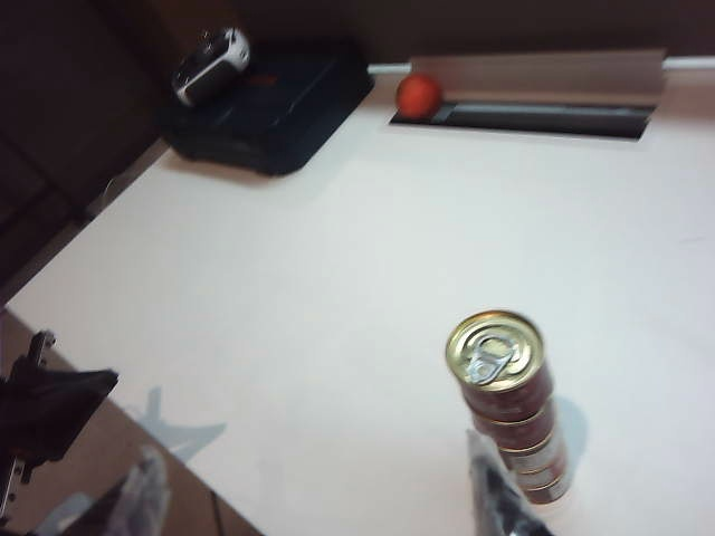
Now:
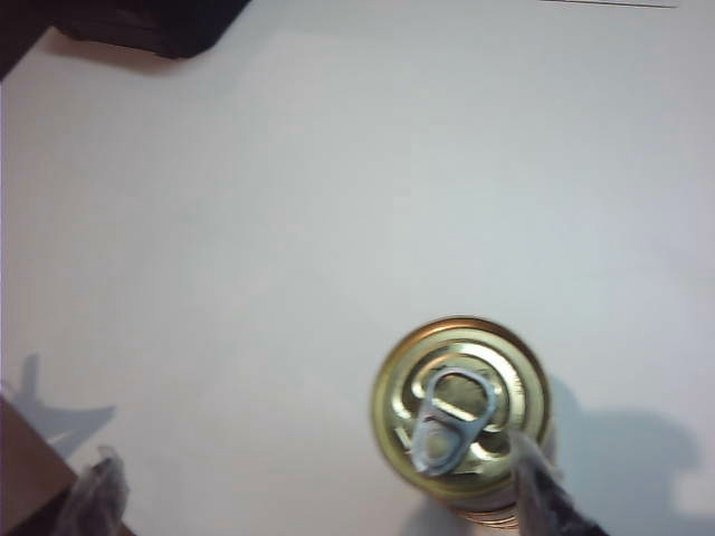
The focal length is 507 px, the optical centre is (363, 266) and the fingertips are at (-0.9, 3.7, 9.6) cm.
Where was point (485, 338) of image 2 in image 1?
[508, 321]
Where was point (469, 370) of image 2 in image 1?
[500, 335]
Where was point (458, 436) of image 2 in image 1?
[495, 365]
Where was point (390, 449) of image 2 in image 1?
[457, 374]
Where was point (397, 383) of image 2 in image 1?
[460, 343]
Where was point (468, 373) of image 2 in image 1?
[499, 337]
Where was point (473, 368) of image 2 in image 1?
[502, 335]
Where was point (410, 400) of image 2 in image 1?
[467, 350]
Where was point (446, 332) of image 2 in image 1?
[486, 319]
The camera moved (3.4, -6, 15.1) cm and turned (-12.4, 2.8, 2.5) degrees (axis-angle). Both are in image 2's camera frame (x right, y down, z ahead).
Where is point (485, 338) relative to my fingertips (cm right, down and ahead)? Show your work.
Same point in image 1: (508, 321)
Lens distortion: small
Without the rotation = (508, 321) rotated by (12.4, -2.8, -2.5) degrees = (481, 205)
Disparity in y = 205 − 338 = -133 px
Pixels from centre = 205 − 266 = -61 px
Depth = (focal length × move down − pixels from centre × move ahead) / disparity = (507 × (-6) − (-61) × 15.1) / (-133) = (-3042 − (-921.1)) / (-133) = -2120.9 / (-133) = 15.9 cm
Right of the camera = (x − centre x) × depth / focal length = (485 − 363) × 15.9 / 507 = 3.8 cm
Down from the camera = (y − centre y) × depth / focal length = (338 − 266) × 15.9 / 507 = 2.3 cm
From the fingertips = (right, down, depth) − fingertips = (3.8, 2.3, 15.9) − (-0.9, 3.7, 9.6) = (4.7, -1.4, 6.3) cm
Between the fingers? no
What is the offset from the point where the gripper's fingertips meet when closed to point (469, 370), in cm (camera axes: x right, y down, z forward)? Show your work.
Same point in image 1: (500, 335)
Lens distortion: small
Without the rotation = (500, 335) rotated by (12.4, -2.8, -2.5) degrees = (474, 219)
Disparity in y = 219 − 370 = -151 px
Pixels from centre = 219 − 266 = -47 px
Depth = (focal length × move down − pixels from centre × move ahead) / disparity = (507 × (-6) − (-47) × 15.1) / (-151) = (-3042 − (-709.7)) / (-151) = -2332.3 / (-151) = 15.4 cm
Right of the camera = (x − centre x) × depth / focal length = (469 − 363) × 15.4 / 507 = 3.2 cm
Down from the camera = (y − centre y) × depth / focal length = (370 − 266) × 15.4 / 507 = 3.2 cm
From the fingertips = (right, down, depth) − fingertips = (3.2, 3.2, 15.4) − (-0.9, 3.7, 9.6) = (4.1, -0.5, 5.8) cm
Between the fingers? no
